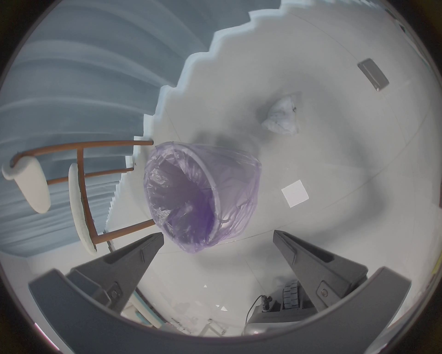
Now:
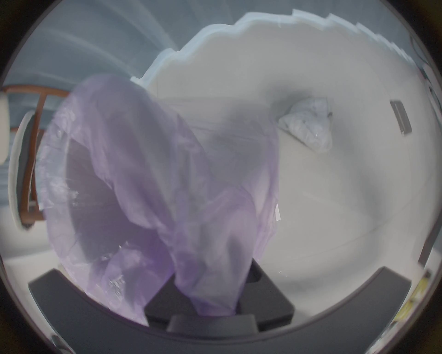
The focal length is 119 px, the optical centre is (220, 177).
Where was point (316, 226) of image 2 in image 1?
[310, 189]
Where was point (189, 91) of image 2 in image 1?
[196, 116]
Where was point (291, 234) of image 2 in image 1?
[293, 199]
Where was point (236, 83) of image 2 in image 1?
[226, 102]
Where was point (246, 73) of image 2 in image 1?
[231, 92]
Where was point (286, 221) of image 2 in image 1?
[286, 190]
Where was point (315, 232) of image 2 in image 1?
[311, 194]
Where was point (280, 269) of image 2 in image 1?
[293, 228]
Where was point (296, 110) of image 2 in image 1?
[271, 114]
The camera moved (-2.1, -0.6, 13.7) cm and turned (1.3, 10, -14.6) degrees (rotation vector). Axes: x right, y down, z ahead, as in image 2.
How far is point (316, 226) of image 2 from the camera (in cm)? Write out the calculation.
In image 1: (310, 189)
Lens distortion: too large to triangulate
Depth ≈ 21.6 cm
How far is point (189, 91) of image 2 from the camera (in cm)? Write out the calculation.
In image 1: (196, 116)
Lens distortion: too large to triangulate
Depth ≈ 31.3 cm
